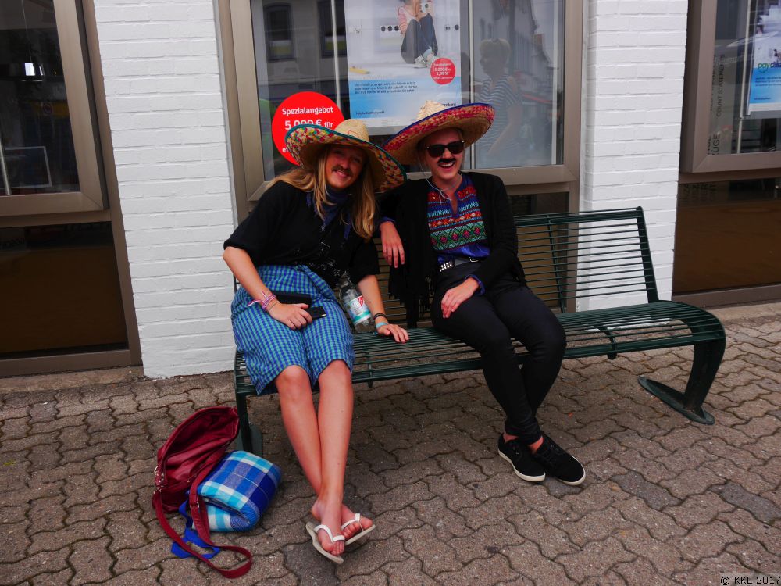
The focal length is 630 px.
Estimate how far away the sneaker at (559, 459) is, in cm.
228.7
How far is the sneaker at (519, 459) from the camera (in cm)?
231.8
